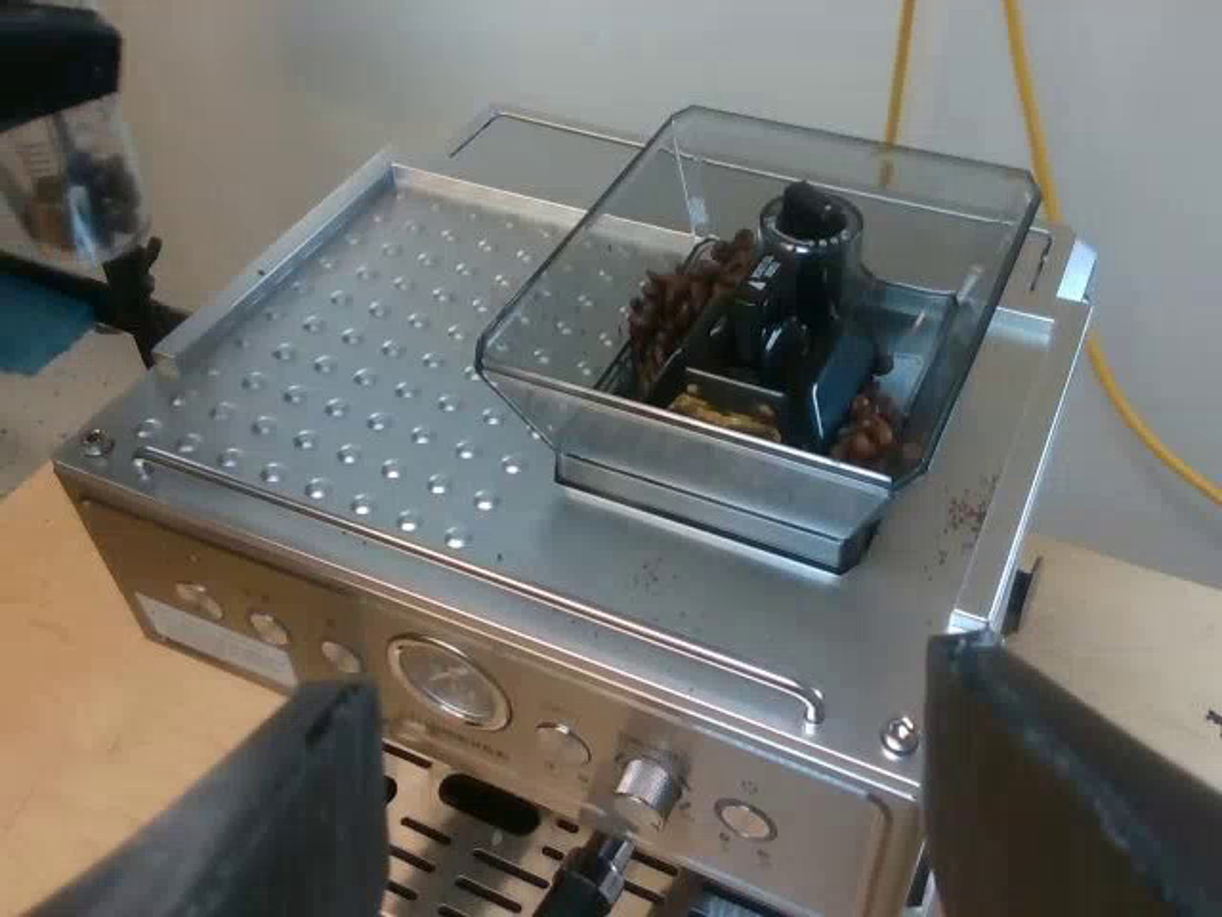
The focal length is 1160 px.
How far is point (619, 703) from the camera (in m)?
0.341
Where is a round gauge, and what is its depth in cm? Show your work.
Location: (434, 669)
Opposite edges: (394, 640), (504, 723)
Size in the image = √((504 - 394)² + (723 - 640)²) = 138 px
Real size ≈ 4.5 cm
Distance = focal length × real size / size in the image = 1160 × 4.5 / 138 = 37.8 cm
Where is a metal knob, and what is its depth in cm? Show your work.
Location: (646, 791)
Opposite edges: (620, 779), (671, 809)
Size in the image = √((671 - 620)² + (809 - 779)²) = 59 px
Real size ≈ 1.8 cm
Distance = focal length × real size / size in the image = 1160 × 1.8 / 59 = 35.4 cm
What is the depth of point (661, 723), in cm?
33.8
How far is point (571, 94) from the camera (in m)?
1.305
